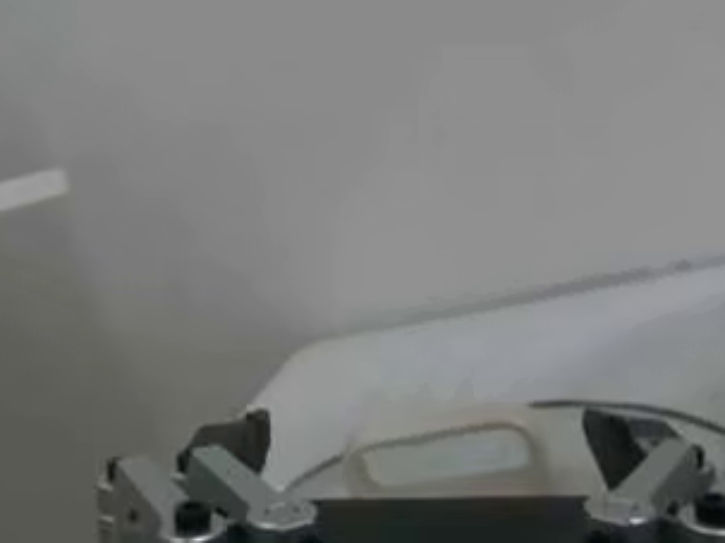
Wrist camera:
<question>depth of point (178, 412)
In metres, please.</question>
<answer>~0.829 m</answer>
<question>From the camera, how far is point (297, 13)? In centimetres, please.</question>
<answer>~67.7 cm</answer>
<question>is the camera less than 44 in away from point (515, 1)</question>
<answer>yes</answer>
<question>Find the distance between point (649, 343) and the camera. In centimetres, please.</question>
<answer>~51.8 cm</answer>
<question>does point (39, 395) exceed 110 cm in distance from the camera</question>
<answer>no</answer>
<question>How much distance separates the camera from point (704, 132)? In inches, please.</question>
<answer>~24.1 in</answer>
